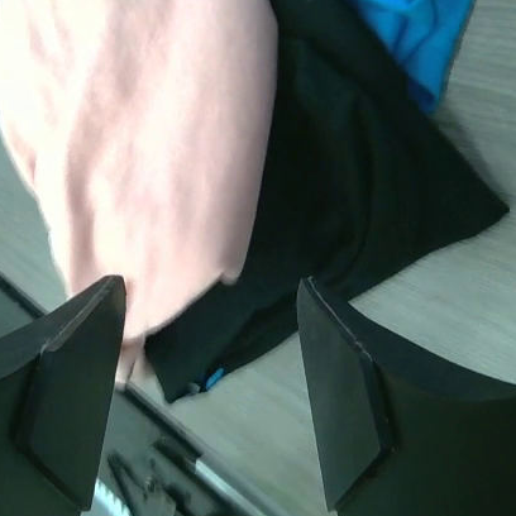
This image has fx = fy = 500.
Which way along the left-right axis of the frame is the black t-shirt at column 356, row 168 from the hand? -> right
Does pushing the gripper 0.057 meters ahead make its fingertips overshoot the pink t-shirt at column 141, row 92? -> no
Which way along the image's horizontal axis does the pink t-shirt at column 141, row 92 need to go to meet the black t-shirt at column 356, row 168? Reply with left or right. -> right
